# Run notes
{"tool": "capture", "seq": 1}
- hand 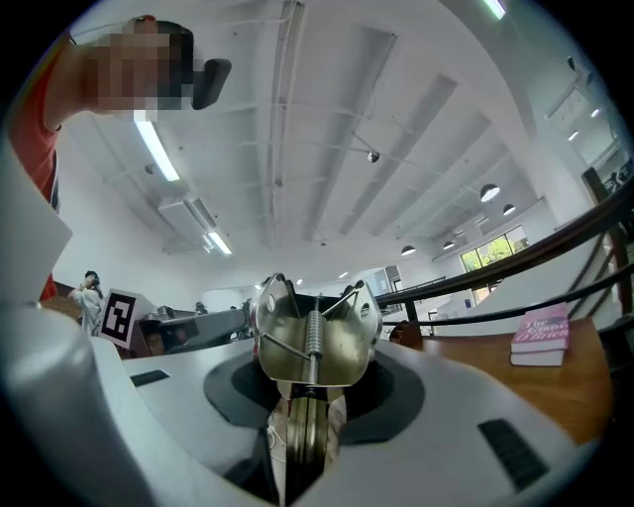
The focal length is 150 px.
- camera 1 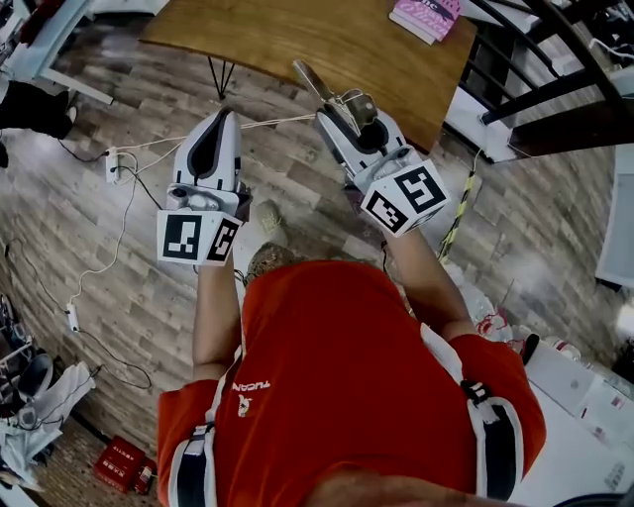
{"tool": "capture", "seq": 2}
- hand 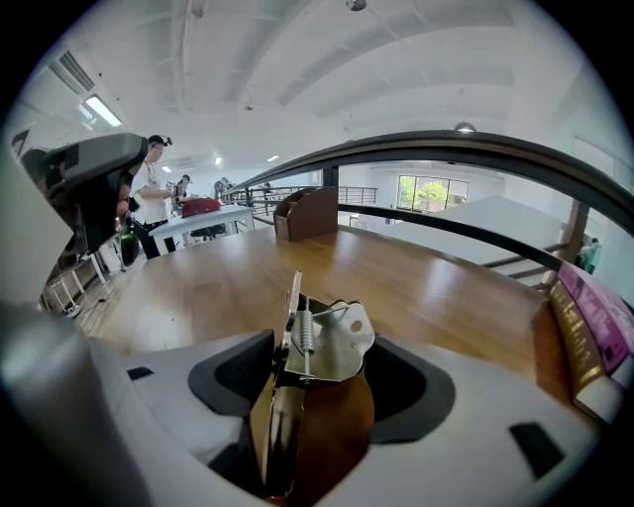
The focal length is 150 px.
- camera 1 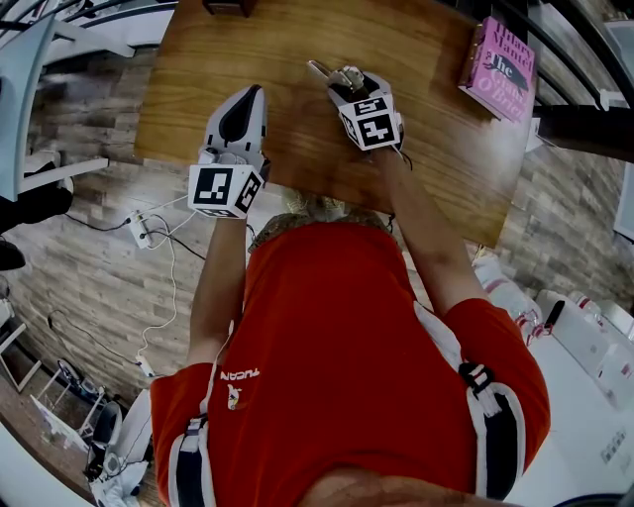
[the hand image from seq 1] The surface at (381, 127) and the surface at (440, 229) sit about five hundred fifty-two centimetres from each other.
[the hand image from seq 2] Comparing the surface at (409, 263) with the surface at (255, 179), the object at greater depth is the surface at (255, 179).
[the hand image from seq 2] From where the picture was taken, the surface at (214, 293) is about eighteen centimetres away.
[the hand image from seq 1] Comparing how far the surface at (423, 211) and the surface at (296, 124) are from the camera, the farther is the surface at (423, 211).
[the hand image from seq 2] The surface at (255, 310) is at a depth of sixteen centimetres.
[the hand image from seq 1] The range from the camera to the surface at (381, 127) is two hundred fifteen centimetres.
